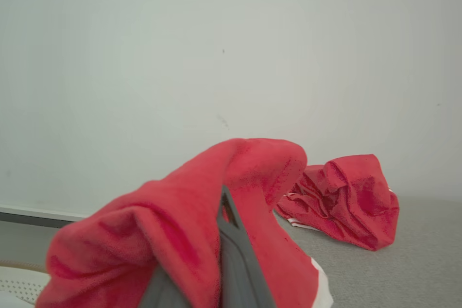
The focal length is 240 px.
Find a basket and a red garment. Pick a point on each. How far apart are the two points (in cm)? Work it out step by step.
Basket: pixel (20, 279), depth ≈ 50.5 cm
Red garment: pixel (340, 200), depth ≈ 32.6 cm
Difference in the image plane ≈ 63.5 cm
Depth difference = 50.5 - 32.6 = 17.9 cm
Straight-line distance = √(difference in the image plane² + depth difference²) = √(63.5² + 17.9²) = 66.0 cm
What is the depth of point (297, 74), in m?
0.551
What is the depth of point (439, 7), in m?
0.470
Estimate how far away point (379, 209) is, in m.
0.330
